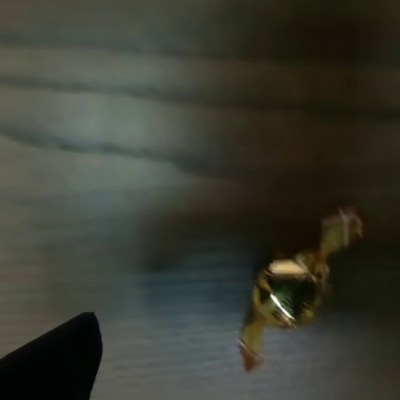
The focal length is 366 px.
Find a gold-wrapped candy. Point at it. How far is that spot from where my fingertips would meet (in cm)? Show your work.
Where the fingertips would meet: pixel (256, 315), depth ≈ 9.9 cm
Gold-wrapped candy: pixel (291, 291), depth ≈ 10.9 cm
Ahead = object depth - fingertip depth = 10.9 - 9.9 = 1.0 cm
Right of the fingertips ≈ 1.0 cm
Down from the fingertips ≈ -0.4 cm
Total distance = √(ahead² + right² + down²) = √(1.0² + 1.0² + (-0.4)²) = 1.5 cm
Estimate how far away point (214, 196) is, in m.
0.12
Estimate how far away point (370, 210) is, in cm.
11.6
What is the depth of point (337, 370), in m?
0.13
